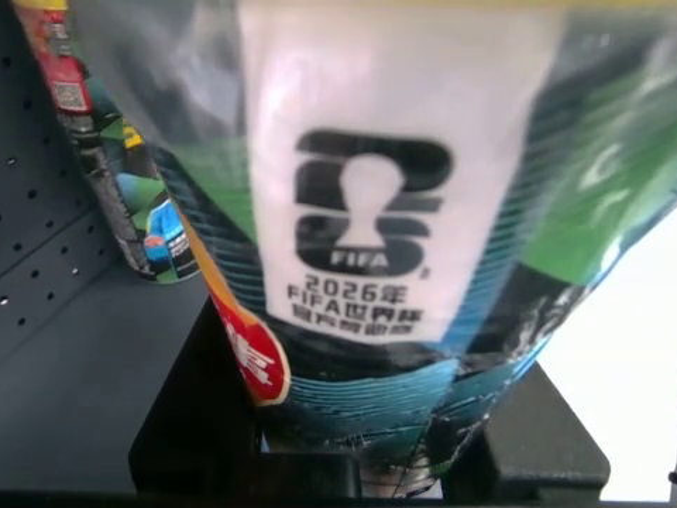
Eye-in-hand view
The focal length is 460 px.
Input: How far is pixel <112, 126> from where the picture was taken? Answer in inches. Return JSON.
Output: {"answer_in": 9.7}
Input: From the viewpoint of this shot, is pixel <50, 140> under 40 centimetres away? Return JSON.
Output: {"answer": true}
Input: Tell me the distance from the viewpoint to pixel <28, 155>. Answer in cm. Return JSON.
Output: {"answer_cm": 26.1}
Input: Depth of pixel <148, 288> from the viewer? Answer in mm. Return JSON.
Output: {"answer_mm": 341}
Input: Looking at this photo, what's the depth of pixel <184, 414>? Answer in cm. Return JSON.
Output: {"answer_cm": 7.3}
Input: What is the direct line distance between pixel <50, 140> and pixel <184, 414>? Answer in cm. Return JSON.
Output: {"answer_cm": 26.8}
